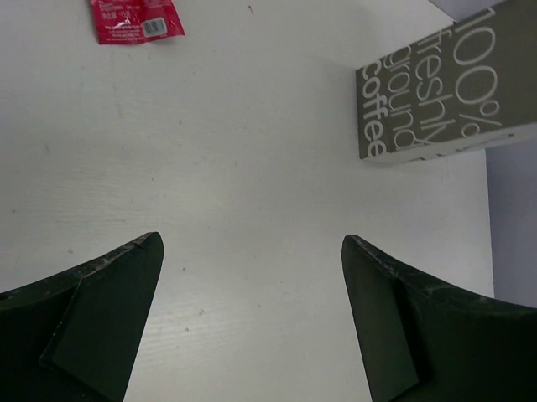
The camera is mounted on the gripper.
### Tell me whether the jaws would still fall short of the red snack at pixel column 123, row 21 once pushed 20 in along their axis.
Nope

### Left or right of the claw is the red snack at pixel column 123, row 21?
left

